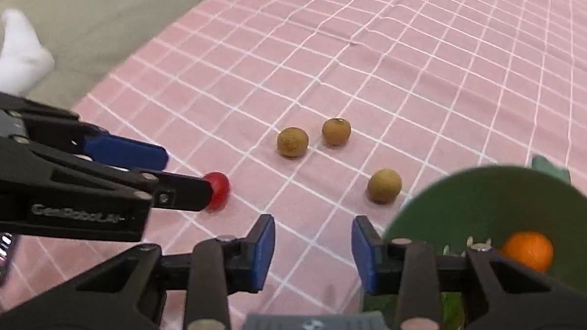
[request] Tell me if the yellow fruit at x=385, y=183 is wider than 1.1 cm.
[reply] yes
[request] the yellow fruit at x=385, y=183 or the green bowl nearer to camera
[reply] green bowl
